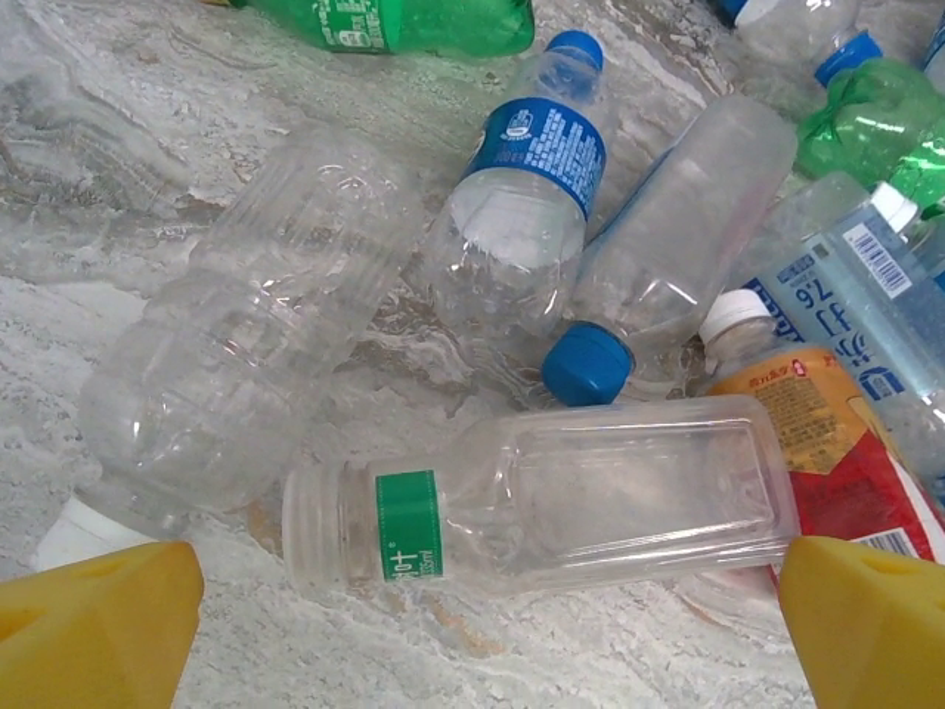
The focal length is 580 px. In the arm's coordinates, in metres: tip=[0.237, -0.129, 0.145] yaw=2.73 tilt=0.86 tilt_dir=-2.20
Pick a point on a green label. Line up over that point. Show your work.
Green label: at (408, 510)
Spot straight below the gripper: (411, 581)
Offset right in the picture ~ -0.003 m
Offset up in the picture ~ 0.020 m
Picture right, in the arm's axes = (cos(yaw), sin(yaw)) = (cos(2.73), sin(2.73)) = (-0.916, 0.400)
Picture up, in the arm's axes = (-sin(yaw), cos(yaw)) = (-0.400, -0.916)
Move = offset right * picture right + offset up * picture up = -0.003 * (-0.916, 0.400) + 0.020 * (-0.400, -0.916) = (-0.005, -0.020) m
New position = tip + move = (0.237, -0.129) + (-0.005, -0.020) = (0.232, -0.149) m
Length of the move = sqrt((-0.005)**2 + (-0.020)**2) = 0.021 m
Already lined up (within 0.02 m)? 0.021 >= 0.02, so no
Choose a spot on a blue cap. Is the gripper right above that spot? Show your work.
Blue cap: at (588, 365)
Spot straight below the gripper: (411, 581)
Offset right in the picture ~ 0.060 m
Offset up in the picture ~ 0.074 m
Picture right, in the arm's axes = (cos(yaw), sin(yaw)) = (cos(2.73), sin(2.73)) = (-0.916, 0.400)
Picture up, in the arm's axes = (-sin(yaw), cos(yaw)) = (-0.400, -0.916)
Move = offset right * picture right + offset up * picture up = 0.060 * (-0.916, 0.400) + 0.074 * (-0.400, -0.916) = (-0.085, -0.044) m
New position = tip + move = (0.237, -0.129) + (-0.085, -0.044) = (0.152, -0.173) m
Length of the move = sqrt((-0.085)**2 + (-0.044)**2) = 0.096 m
Lined up (within 0.02 m)? 0.096 >= 0.02, so no
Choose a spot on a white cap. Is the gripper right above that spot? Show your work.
White cap: at (83, 535)
Spot straight below the gripper: (411, 581)
Offset right in the picture ~ -0.091 m
Offset up in the picture ~ 0.011 m
Picture right, in the arm's axes = (cos(yaw), sin(yaw)) = (cos(2.73), sin(2.73)) = (-0.916, 0.400)
Picture up, in the arm's axes = (-sin(yaw), cos(yaw)) = (-0.400, -0.916)
Move = offset right * picture right + offset up * picture up = -0.091 * (-0.916, 0.400) + 0.011 * (-0.400, -0.916) = (0.079, -0.046) m
New position = tip + move = (0.237, -0.129) + (0.079, -0.046) = (0.316, -0.175) m
Length of the move = sqrt(0.079**2 + (-0.046)**2) = 0.091 m
Lined up (within 0.02 m)? 0.091 >= 0.02, so no
